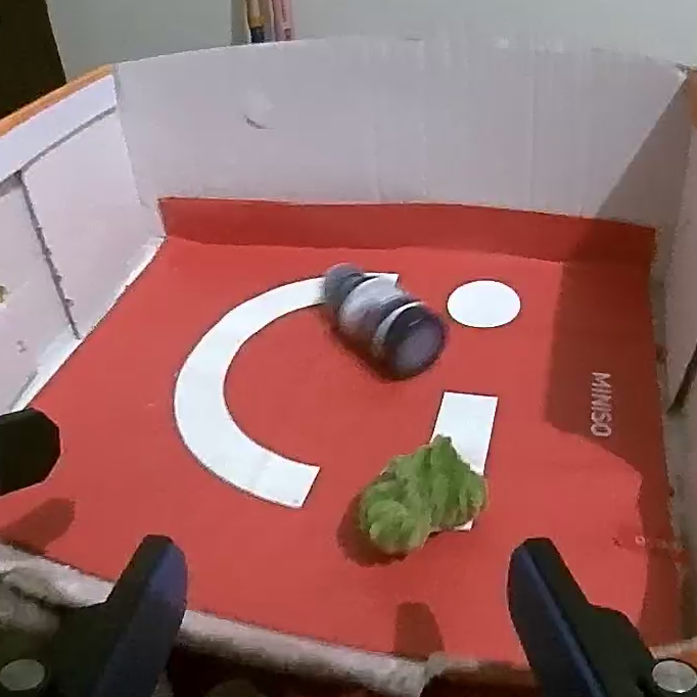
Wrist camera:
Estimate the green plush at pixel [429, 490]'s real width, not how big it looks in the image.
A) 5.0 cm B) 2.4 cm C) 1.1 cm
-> B) 2.4 cm
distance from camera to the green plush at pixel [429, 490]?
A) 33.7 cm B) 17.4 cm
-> B) 17.4 cm
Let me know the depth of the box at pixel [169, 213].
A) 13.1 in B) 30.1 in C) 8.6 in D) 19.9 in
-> A) 13.1 in
